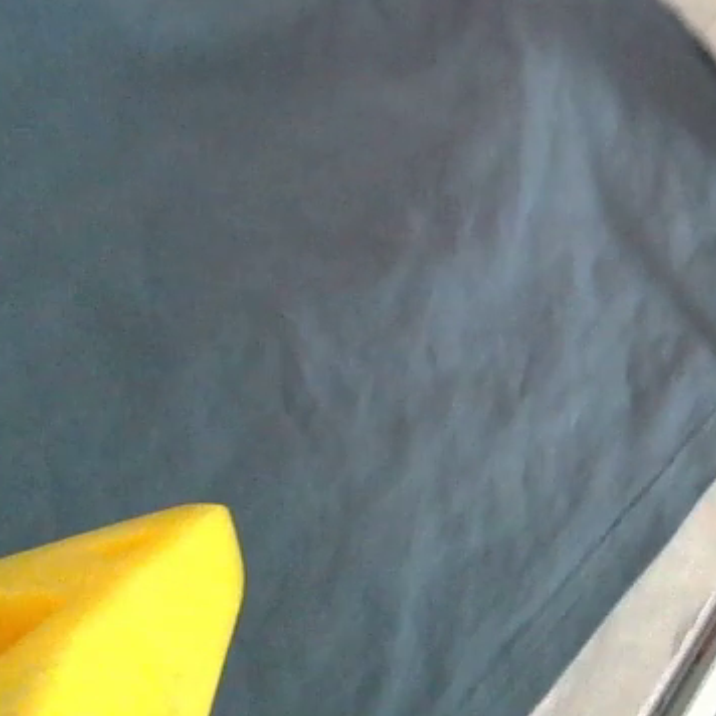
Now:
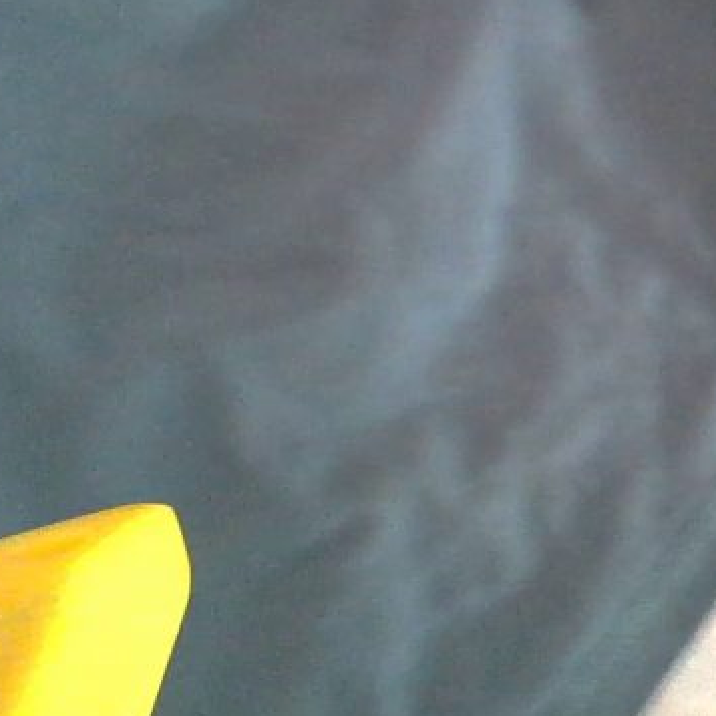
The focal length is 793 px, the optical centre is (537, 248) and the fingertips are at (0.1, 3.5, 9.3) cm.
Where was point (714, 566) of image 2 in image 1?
[657, 529]
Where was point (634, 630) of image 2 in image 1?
[594, 572]
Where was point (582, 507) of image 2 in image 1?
[566, 470]
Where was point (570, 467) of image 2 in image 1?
[559, 436]
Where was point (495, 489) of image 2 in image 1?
[502, 448]
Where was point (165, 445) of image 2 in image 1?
[237, 387]
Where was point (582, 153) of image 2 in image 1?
[584, 182]
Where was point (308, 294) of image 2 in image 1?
[362, 270]
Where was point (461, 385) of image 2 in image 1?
[481, 358]
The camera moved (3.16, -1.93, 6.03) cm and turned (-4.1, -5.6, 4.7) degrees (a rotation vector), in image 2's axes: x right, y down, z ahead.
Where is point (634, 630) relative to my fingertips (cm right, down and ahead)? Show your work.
Same point in image 1: (594, 572)
Lens distortion: small
With the camera's turn undone = (594, 572) rotated by (4.1, 5.6, -4.7) degrees = (694, 503)
Disparity in y = 503 - 630 = -127 px
Pixels from centre = 503 - 248 = 255 px
Depth = (focal length × move down - pixels from centre × move ahead) / disparity = (793 × (-1.93) - 255 × 6.03) / (-127) = (-1530.49 - 1537.65) / (-127) = -3068.14 / (-127) = 24.2 cm
Right of the camera = (x - centre x) × depth / focal length = (634 - 537) × 24.2 / 793 = 3.0 cm
Down from the camera = (y - centre y) × depth / focal length = (630 - 248) × 24.2 / 793 = 11.7 cm
Offset = (right, down, depth) - fingertips = (3.0, 11.7, 24.2) - (0.1, 3.5, 9.3) = (2.9, 8.2, 14.9) cm
Between the fingers? no
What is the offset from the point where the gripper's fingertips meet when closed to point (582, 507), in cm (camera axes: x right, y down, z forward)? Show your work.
Same point in image 1: (566, 470)
Lens distortion: small
With the camera's turn undone = (566, 470) rotated by (4.1, 5.6, -4.7) degrees = (659, 405)
Disparity in y = 405 - 507 = -102 px
Pixels from centre = 405 - 248 = 157 px
Depth = (focal length × move down - pixels from centre × move ahead) / disparity = (793 × (-1.93) - 157 × 6.03) / (-102) = (-1530.49 - 946.71) / (-102) = -2477.2 / (-102) = 24.3 cm
Right of the camera = (x - centre x) × depth / focal length = (582 - 537) × 24.3 / 793 = 1.4 cm
Down from the camera = (y - centre y) × depth / focal length = (507 - 248) × 24.3 / 793 = 7.9 cm
Offset = (right, down, depth) - fingertips = (1.4, 7.9, 24.3) - (0.1, 3.5, 9.3) = (1.3, 4.4, 15.0) cm
Between the fingers? no
